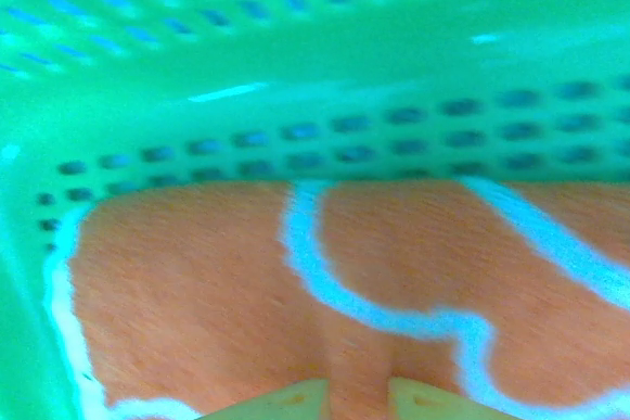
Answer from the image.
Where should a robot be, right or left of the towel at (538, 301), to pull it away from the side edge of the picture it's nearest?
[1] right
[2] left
2

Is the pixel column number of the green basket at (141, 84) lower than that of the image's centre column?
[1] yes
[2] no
1

